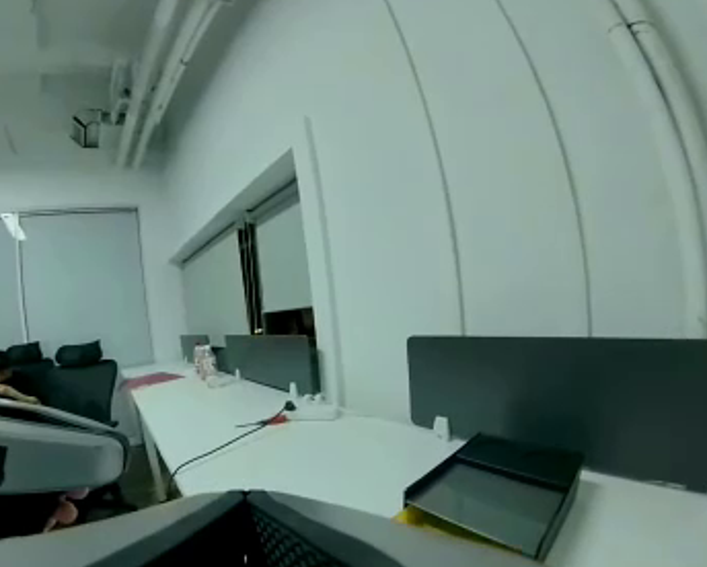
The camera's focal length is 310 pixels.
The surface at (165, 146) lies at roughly 284 cm from the camera.
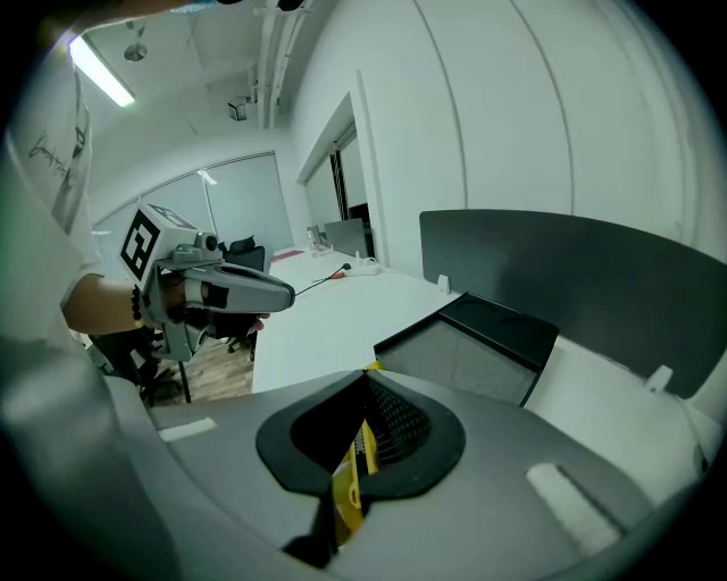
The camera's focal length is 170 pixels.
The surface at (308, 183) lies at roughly 234 cm from the camera.
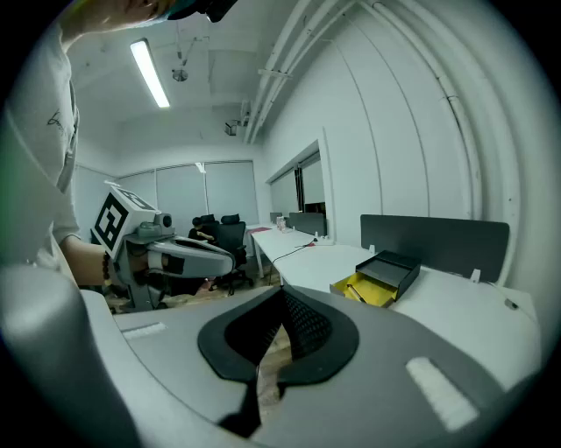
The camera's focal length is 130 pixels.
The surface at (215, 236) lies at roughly 251 cm from the camera.
